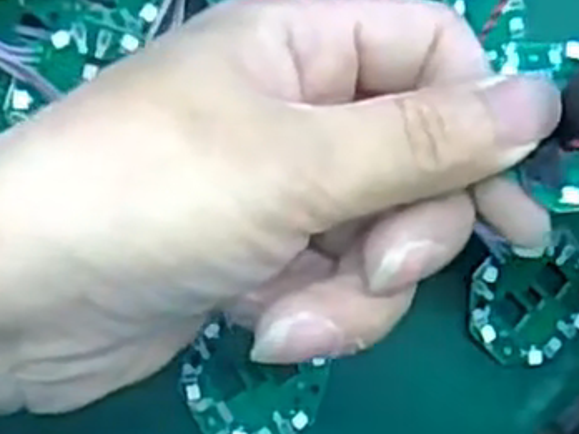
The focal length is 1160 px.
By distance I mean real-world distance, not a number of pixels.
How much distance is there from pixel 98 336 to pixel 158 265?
19 millimetres

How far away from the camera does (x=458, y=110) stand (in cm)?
20.9

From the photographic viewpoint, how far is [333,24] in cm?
21.9

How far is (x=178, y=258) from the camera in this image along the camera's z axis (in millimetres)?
192

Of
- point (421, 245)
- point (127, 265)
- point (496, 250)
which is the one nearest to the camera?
point (127, 265)

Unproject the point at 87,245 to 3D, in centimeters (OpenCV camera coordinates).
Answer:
(-3.3, 0.5, 18.8)

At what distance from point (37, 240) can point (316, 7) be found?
0.071 metres

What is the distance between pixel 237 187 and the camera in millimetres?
191

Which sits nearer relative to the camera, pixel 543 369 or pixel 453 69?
pixel 453 69

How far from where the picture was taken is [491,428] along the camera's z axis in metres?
0.295

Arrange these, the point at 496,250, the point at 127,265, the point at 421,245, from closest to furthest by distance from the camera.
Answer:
the point at 127,265 → the point at 421,245 → the point at 496,250

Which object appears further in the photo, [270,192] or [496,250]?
[496,250]

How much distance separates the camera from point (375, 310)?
21.8 centimetres

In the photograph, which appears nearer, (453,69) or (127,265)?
(127,265)

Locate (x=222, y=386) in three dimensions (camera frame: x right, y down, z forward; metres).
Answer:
(-0.016, 0.041, 0.281)

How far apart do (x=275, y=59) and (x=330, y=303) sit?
0.151 ft

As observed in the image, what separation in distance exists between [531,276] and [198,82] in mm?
127

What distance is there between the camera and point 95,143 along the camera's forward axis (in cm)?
19.0

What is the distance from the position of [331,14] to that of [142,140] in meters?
0.050

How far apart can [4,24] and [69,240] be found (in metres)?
0.085

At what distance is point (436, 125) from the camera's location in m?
0.208

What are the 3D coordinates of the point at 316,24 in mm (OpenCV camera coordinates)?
(5, -36, 218)

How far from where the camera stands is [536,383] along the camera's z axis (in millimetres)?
296
